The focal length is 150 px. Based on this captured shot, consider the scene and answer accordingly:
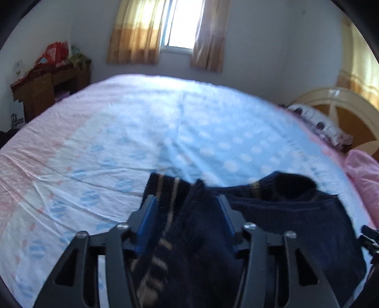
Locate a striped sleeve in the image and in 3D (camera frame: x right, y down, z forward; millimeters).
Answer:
[165,189], at (-23, 33, 168)

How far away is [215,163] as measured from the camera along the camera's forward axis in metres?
0.275

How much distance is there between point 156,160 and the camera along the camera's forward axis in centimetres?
25.2

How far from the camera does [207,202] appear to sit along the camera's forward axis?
6.22 inches

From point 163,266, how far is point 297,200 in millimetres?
242

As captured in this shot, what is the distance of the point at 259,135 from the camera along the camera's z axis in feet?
1.352

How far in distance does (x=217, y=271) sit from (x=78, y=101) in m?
0.666

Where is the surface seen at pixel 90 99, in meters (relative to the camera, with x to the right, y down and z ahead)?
(-0.388, -0.257, 0.463)

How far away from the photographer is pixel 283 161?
12.61 inches

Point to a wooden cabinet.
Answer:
[45,89]

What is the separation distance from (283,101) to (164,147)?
206.6 centimetres

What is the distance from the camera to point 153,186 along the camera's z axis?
0.173m

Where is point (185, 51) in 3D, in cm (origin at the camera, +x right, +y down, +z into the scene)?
(0.2, -143.4, 150.0)

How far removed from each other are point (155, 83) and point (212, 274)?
0.864 metres

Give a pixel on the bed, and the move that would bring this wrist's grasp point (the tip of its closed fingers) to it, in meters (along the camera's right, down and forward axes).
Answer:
(142,132), offset (-0.098, -0.101, 0.186)

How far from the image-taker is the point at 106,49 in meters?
1.378

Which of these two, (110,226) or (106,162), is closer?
(110,226)

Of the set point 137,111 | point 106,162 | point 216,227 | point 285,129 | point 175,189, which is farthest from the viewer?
point 285,129

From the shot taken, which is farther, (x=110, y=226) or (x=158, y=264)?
(x=110, y=226)

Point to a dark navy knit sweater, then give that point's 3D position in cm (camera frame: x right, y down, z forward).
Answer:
(296, 220), at (16.8, 8.9, 15.8)

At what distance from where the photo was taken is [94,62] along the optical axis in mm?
1471

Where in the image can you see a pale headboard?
(343,106)
